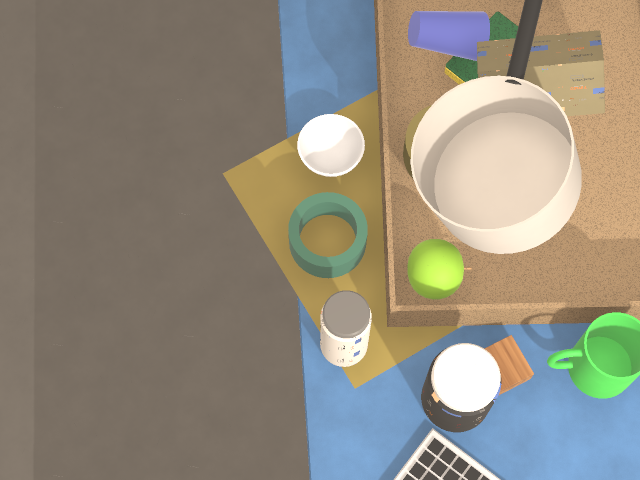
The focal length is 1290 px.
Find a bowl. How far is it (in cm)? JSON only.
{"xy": [331, 145], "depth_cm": 176.8}
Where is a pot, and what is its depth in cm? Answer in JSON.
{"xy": [499, 157], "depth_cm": 167.9}
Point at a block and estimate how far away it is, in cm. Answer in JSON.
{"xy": [510, 363], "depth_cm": 164.2}
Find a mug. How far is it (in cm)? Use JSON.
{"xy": [607, 353], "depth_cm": 167.3}
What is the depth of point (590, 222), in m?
1.733
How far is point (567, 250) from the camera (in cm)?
172.0
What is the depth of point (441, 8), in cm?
184.0
